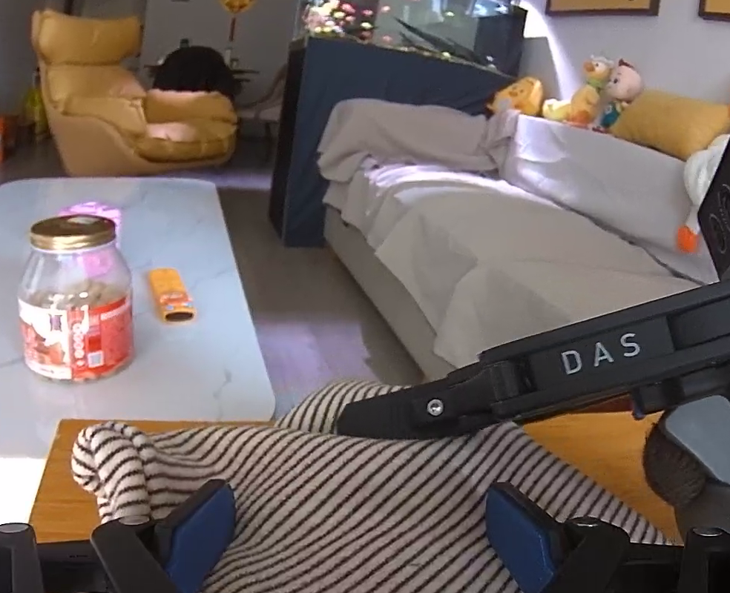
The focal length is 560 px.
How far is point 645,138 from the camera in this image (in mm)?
1486

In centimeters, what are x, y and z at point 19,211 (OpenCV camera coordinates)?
(-70.6, -19.5, 98.1)

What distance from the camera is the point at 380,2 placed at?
2.118 metres

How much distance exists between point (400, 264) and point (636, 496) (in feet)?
3.629

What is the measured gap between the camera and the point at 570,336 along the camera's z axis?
12.7 cm

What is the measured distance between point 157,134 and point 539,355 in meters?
2.032

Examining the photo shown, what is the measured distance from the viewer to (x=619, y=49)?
176.3cm

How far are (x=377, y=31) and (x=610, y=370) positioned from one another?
2337 mm

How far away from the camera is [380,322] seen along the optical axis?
1.703 meters

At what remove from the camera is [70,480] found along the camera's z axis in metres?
0.215

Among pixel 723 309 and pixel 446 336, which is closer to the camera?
pixel 723 309

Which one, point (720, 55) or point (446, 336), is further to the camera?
point (720, 55)

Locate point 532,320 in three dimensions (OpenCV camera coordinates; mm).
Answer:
(273, 36, 882)

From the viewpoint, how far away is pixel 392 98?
7.132ft

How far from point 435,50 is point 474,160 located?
65.3cm

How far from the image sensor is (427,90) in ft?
7.213

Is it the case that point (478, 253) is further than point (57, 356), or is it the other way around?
point (478, 253)

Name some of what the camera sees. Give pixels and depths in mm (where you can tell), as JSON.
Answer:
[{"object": "pale covered sofa", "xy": [506, 227], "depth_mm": 1209}, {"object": "yellow armchair", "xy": [111, 95]}, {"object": "lit fish tank", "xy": [400, 7], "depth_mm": 2166}]
